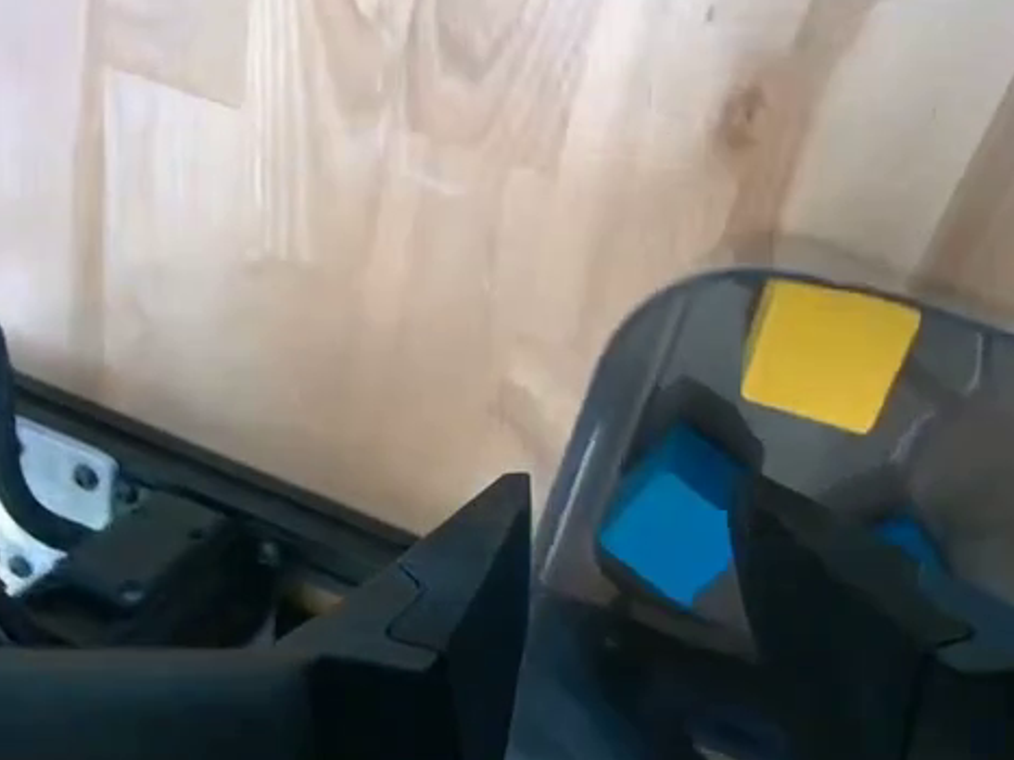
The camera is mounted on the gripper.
Query: Which horizontal direction does the blue block at (665, 530) take toward the yellow block at (832, 352) in this image, right or left? Return JSON.
Result: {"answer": "right"}
Query: Hey, quick question: would the yellow block at (832, 352) be too wide for the gripper if the fingers open to 70 mm? Return JSON.
Result: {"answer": false}
Query: If you start at the blue block at (665, 530) and move toward the yellow block at (832, 352) in the picture, do you go down or up? Return JSON.
Result: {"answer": "up"}
